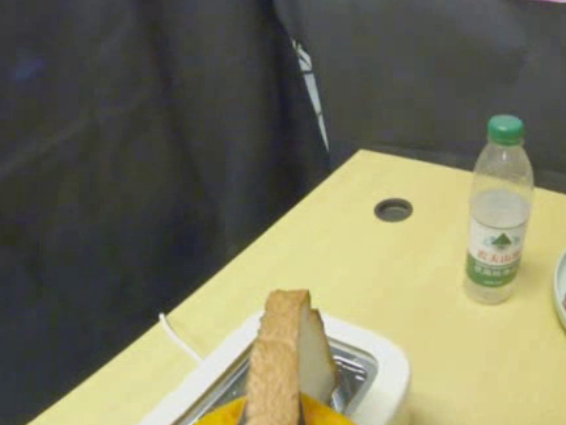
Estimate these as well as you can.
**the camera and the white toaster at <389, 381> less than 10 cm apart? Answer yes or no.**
no

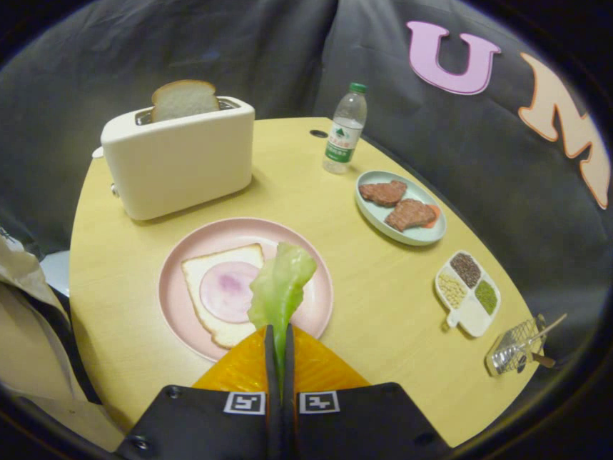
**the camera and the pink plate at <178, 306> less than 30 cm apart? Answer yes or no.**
yes

